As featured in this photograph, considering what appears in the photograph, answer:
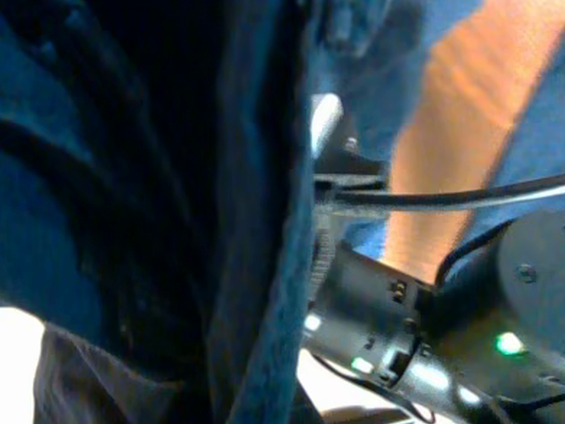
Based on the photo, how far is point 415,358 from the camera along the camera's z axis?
8.24 inches

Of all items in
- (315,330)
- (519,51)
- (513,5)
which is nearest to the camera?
(315,330)

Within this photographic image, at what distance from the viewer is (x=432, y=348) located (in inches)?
7.86

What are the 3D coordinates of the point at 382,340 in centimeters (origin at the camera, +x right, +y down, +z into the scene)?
(4.3, 5.7, 21.4)

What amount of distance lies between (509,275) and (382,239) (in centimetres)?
31.6

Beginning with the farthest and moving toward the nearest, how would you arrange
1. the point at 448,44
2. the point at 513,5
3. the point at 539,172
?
1. the point at 539,172
2. the point at 513,5
3. the point at 448,44

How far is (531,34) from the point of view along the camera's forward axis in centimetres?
48.8

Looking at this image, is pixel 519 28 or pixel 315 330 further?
pixel 519 28

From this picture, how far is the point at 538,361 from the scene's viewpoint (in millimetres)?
153

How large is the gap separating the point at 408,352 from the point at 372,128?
22.7 centimetres

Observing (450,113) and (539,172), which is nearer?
(450,113)

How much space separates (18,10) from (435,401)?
25.3 centimetres

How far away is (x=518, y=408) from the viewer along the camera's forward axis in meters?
0.178

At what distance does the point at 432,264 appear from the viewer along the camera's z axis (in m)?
0.569

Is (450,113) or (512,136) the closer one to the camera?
(450,113)

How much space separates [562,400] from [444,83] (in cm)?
32.9

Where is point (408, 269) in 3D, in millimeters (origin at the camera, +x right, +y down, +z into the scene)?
(138, 64, 539)

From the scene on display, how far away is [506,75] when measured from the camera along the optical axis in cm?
49.4

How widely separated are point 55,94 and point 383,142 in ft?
0.916

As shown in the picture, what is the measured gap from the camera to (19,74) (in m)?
0.200

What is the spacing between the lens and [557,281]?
6.21 inches

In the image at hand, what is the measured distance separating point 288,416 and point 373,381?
0.167m

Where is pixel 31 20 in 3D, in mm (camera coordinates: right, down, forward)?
(-115, -87, 201)
